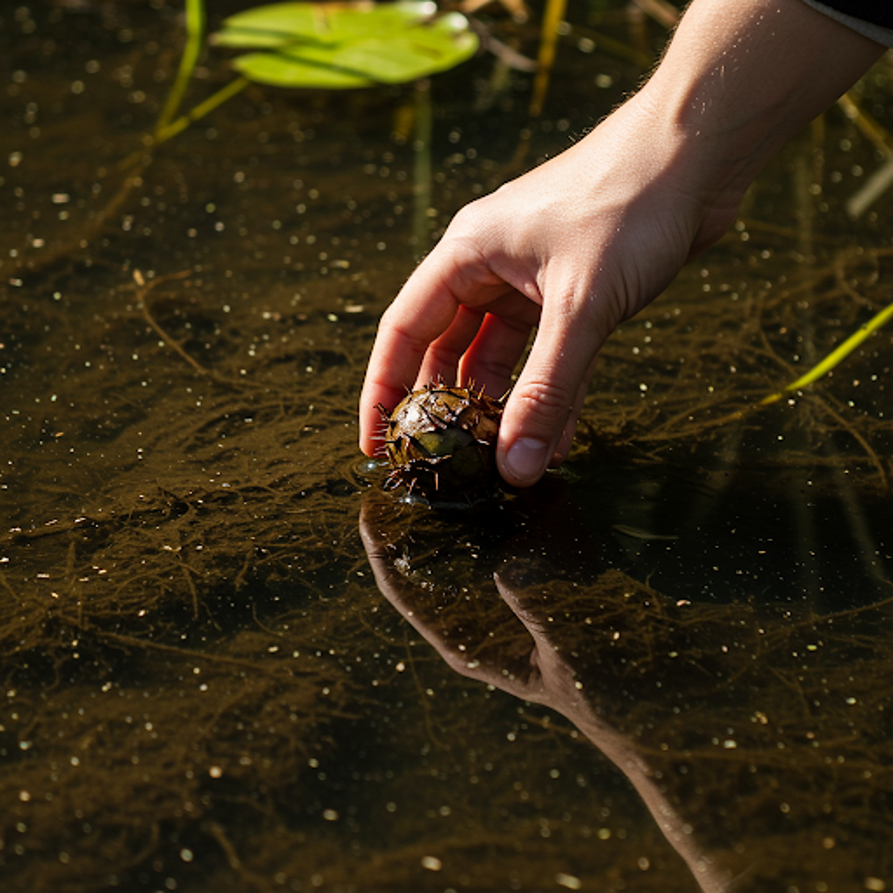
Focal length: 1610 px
1. Please give distance of the surface at [388, 702] from the spiky seed pod at pixel [443, 442].
Roughly 0.096 m in a straight line.
2. What's the as-the-crow-flies distance from the surface at [60, 668] to the surface at [682, 740]?
Roughly 0.175 m in a straight line.
3. distance camera the surface at [388, 702]
I'd estimate 0.446 m.
4. Who is nearer to the camera, the surface at [839, 466] or the surface at [60, 668]?
The surface at [60, 668] is closer.
5. What's the depth of the spiky seed pod at pixel [443, 442] in this frame?
0.508 m, roughly.
6. How far is the surface at [682, 740] from where the picture was taken?
It's roughly 0.435 m from the lens.
